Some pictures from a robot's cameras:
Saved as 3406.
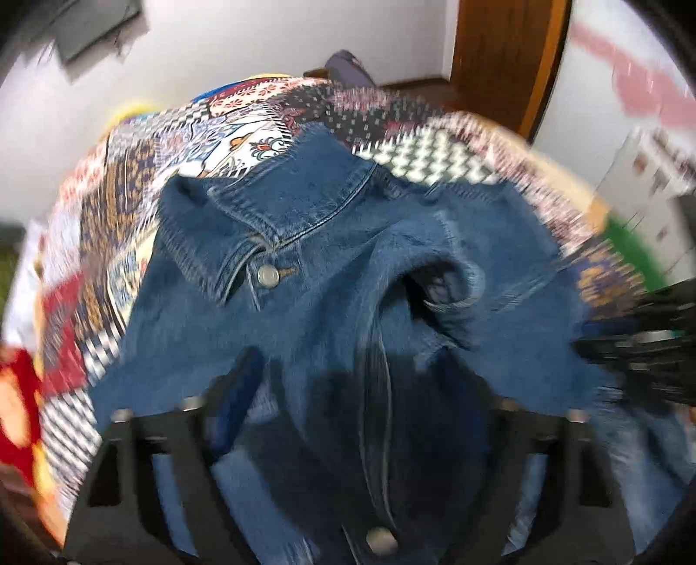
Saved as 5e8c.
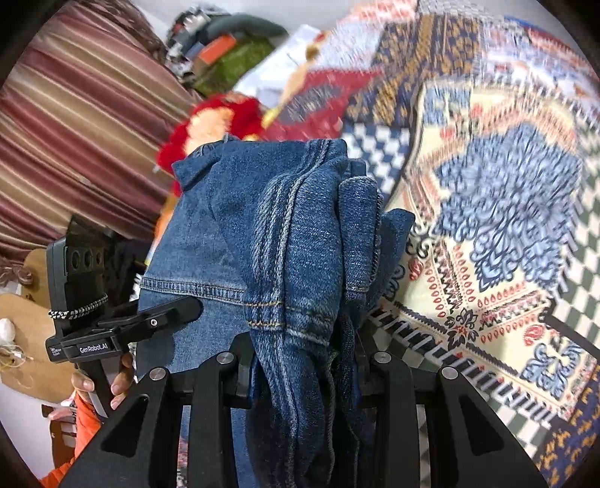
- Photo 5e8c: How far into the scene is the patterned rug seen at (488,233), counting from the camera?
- 0.116 m or so.
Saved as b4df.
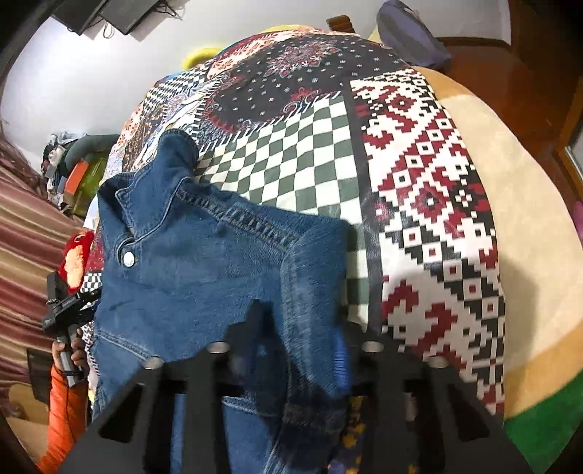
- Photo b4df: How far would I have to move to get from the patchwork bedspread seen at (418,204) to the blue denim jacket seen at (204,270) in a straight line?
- About 0.151 m.
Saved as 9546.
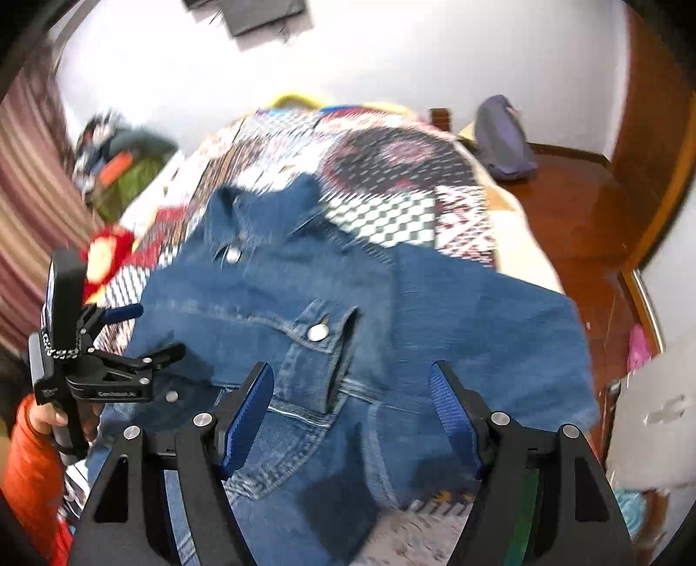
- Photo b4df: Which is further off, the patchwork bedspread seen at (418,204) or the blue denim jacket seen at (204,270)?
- The blue denim jacket, by depth.
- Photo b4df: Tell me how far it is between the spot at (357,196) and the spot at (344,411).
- The distance is about 0.117 m.
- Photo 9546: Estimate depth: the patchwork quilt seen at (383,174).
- Its depth is about 0.394 m.
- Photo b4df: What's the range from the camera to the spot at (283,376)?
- Roughly 0.095 m from the viewpoint.
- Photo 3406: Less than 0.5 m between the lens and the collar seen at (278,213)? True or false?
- True.
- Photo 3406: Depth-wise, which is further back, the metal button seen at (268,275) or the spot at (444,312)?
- The more distant is the metal button seen at (268,275).
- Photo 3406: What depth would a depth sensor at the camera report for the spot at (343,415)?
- It's 0.146 m away.
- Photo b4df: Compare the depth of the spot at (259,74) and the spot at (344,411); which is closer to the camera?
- the spot at (344,411)
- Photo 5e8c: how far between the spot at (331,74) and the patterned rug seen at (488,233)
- Somewhere around 0.363 m.
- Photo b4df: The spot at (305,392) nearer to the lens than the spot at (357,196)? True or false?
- True.
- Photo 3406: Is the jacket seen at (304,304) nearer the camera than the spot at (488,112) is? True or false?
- True.
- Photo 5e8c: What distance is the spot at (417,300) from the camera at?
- I'd say 0.140 m.
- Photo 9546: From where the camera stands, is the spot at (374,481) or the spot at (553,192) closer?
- That's the spot at (374,481).
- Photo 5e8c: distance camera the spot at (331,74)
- Estimated at 0.312 m.
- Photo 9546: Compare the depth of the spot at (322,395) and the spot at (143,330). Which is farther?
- The spot at (143,330) lies farther out.
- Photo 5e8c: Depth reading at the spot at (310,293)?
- The depth is 0.080 m.
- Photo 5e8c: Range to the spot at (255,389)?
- I'd estimate 0.069 m.
